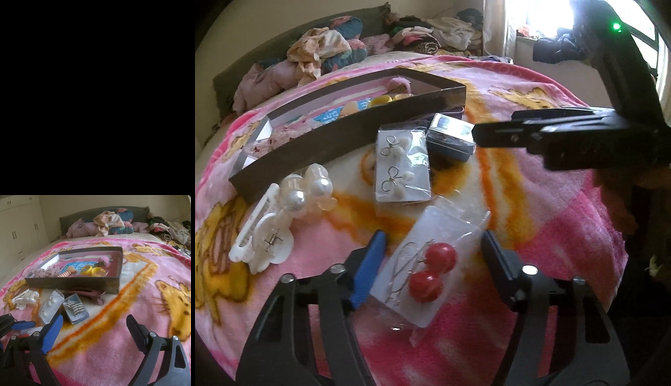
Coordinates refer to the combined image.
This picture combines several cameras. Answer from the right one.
> What distance separates the dark cardboard tray at (338, 135) from the camera?
A) 8.9 cm
B) 15.4 cm
B)
> What distance separates the surface at (443, 94) from the camera?
A) 9.0 cm
B) 4.2 cm
C) 19.1 cm
C)
> What distance separates the surface at (473, 222) from the camera?
A) 6.6 cm
B) 2.0 cm
C) 12.0 cm
D) 3.7 cm
C)
> What distance separates the surface at (569, 263) from the camera?
A) 9.5 cm
B) 18.6 cm
A)
> What distance separates the surface at (503, 185) from the camera?
A) 8.3 cm
B) 14.4 cm
B)
> What distance separates the surface at (370, 79) from the camera?
A) 181.5 cm
B) 101.6 cm
C) 56.9 cm
D) 31.9 cm
D)
> quick q: the surface at (446, 225) under 17 cm from the cam?
A) Yes
B) No
A)
> How far does the camera sit from the surface at (497, 319)?
A) 7.9 cm
B) 37.6 cm
C) 17.2 cm
D) 3.6 cm
A)
